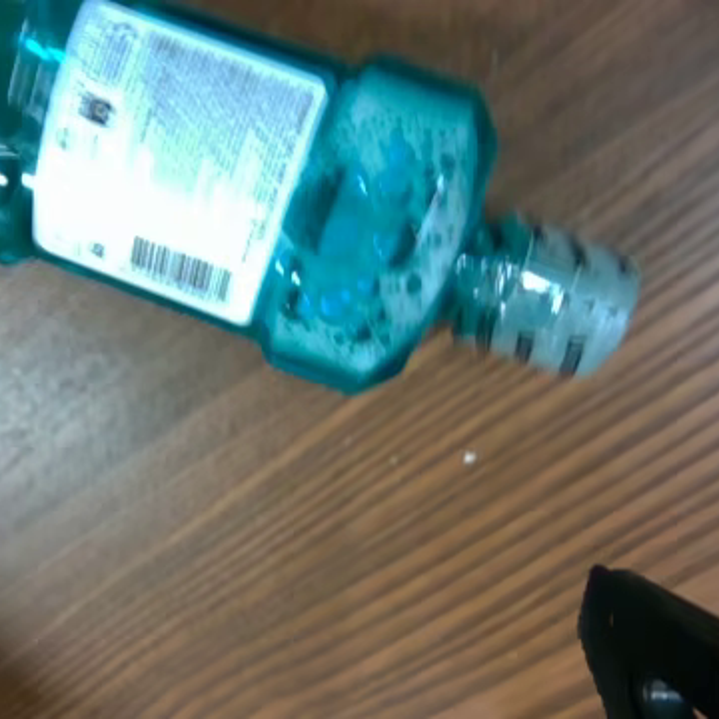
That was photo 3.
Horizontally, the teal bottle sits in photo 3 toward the left.
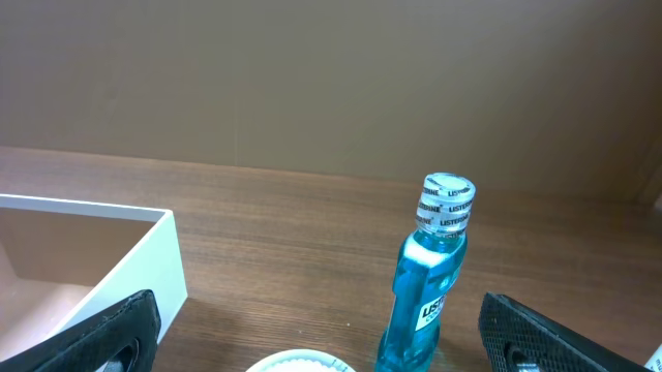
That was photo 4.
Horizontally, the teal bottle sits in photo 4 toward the right.
